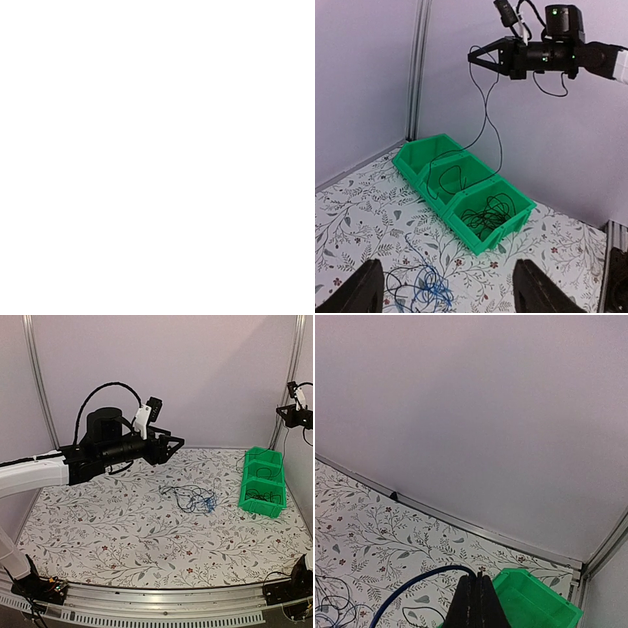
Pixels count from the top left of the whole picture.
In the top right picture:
| the metal post at pixel 419,58 distance from lens | 0.72 m. |
| farther from lens, the spot at pixel 488,261 or the spot at pixel 493,186 | The spot at pixel 493,186. |
| distance from camera to the spot at pixel 469,16 | 0.61 m. |
| depth to the spot at pixel 598,136 | 0.59 m. |
| the spot at pixel 333,152 vs the spot at pixel 544,173 nearer | The spot at pixel 333,152. |
| the spot at pixel 504,4 observed depth | 0.36 m. |
